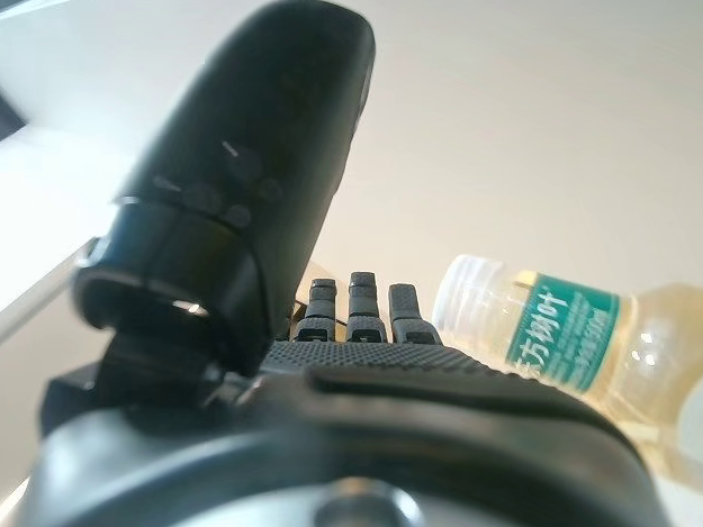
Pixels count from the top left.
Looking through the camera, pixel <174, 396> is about 4.8 centimeters away.
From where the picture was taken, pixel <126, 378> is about 4.8 centimeters away.
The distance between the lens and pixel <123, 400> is 4.8 centimeters.
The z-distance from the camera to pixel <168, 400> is 4.8 centimeters.
